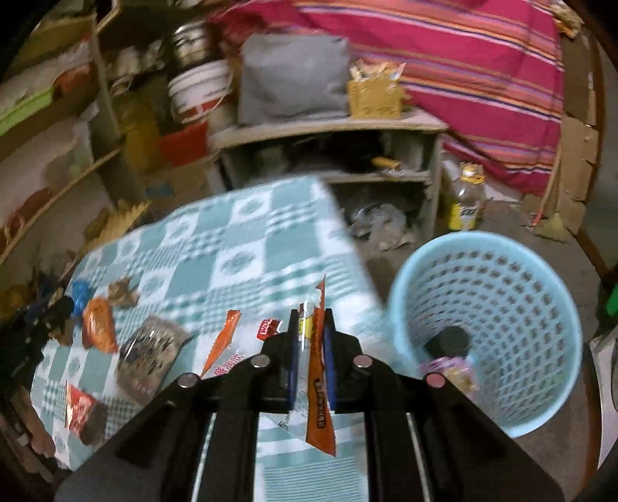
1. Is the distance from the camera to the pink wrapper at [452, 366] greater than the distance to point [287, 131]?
Nope
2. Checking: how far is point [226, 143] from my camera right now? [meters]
Around 0.719 meters
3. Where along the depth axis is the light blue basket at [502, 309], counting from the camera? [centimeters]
Around 26.8 centimeters
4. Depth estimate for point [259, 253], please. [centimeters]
Around 33.2 centimeters
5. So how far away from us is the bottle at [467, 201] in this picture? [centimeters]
Around 85.5 centimeters
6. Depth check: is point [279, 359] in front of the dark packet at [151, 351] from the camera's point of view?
Yep
